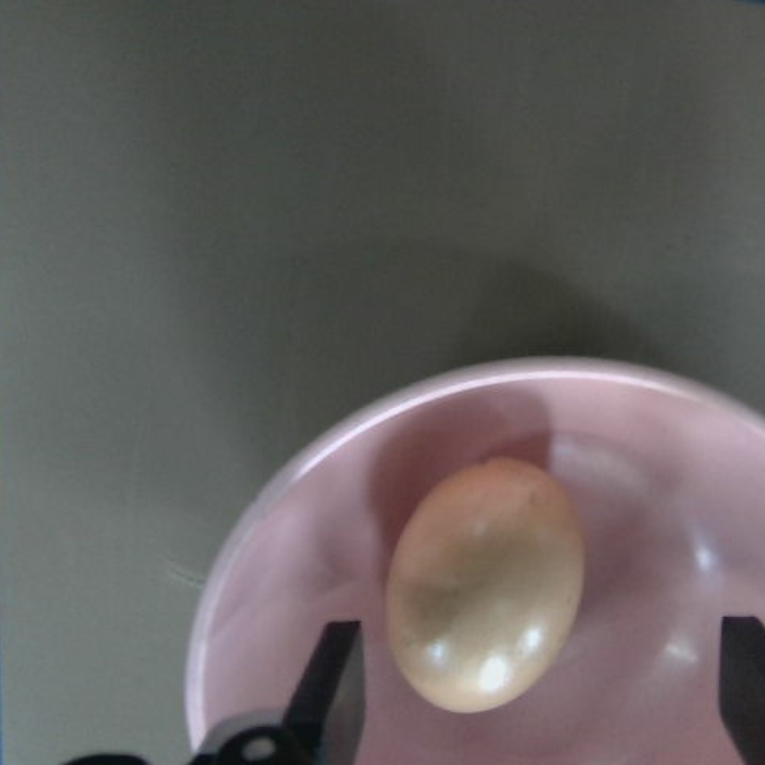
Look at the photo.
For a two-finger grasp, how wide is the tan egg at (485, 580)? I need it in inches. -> 1.7 in.
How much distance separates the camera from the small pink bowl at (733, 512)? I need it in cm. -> 16.0 cm.
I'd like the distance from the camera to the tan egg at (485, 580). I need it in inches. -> 6.0 in.
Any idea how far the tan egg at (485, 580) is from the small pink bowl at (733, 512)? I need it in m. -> 0.056 m.
